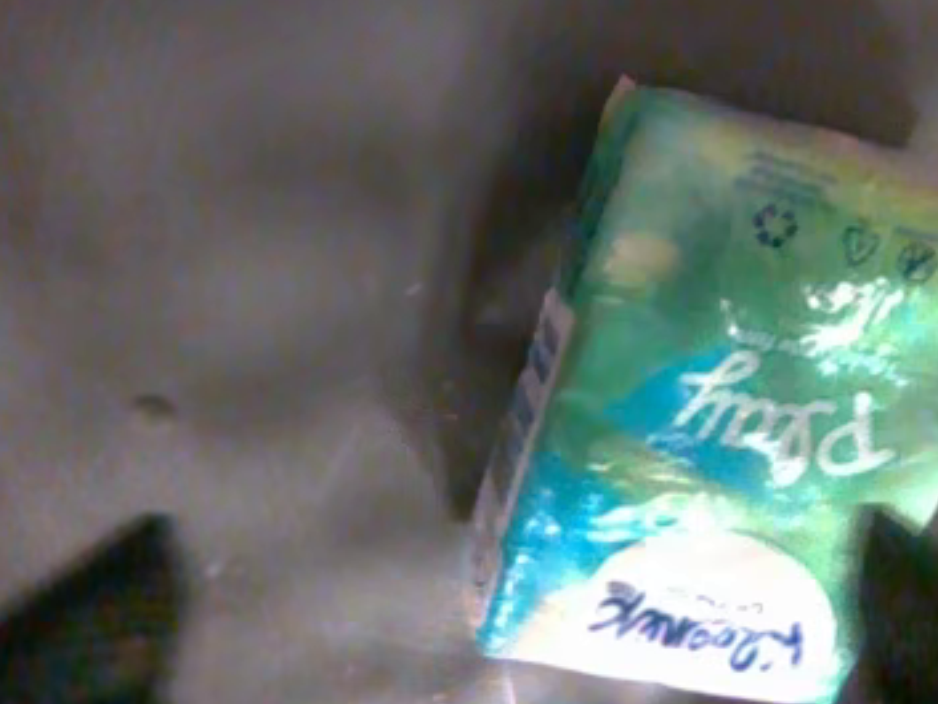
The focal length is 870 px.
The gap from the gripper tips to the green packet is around 4.1 cm.
